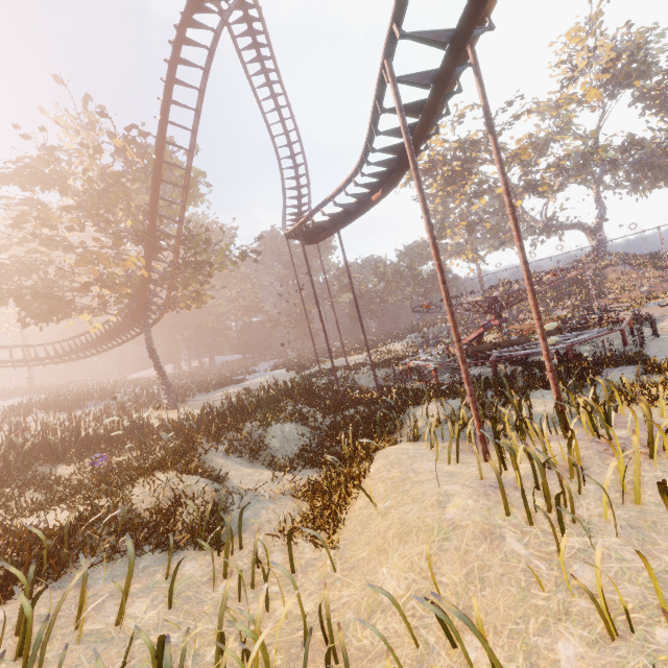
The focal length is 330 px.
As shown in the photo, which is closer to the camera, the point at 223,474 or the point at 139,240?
the point at 223,474

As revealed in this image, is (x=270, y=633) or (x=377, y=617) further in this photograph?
(x=270, y=633)

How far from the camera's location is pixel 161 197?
1756cm

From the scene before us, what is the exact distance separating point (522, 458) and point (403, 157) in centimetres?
912

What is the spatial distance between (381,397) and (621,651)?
14891 millimetres

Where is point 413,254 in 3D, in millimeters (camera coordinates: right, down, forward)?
(18303, -18303, 76562)

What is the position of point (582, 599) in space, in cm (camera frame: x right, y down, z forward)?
(263, 280, 353)

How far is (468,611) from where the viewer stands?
12.9 feet

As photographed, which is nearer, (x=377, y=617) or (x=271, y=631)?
(x=377, y=617)

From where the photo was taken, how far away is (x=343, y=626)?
445cm

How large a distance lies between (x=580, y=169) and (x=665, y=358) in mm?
44078

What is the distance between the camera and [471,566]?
14.5 ft

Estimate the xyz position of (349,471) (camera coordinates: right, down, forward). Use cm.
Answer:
(40, 362, 882)

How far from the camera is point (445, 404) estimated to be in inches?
530

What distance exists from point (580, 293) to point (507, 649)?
45496 millimetres

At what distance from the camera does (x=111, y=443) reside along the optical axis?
14.5 metres

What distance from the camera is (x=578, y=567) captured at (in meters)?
3.89

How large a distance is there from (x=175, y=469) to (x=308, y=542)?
15.4ft

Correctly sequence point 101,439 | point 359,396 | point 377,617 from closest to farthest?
point 377,617 → point 101,439 → point 359,396

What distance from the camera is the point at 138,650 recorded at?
4.32 metres

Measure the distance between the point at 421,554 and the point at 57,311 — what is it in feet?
74.1

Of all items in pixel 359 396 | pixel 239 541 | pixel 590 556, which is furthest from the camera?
pixel 359 396

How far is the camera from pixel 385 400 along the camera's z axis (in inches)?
653
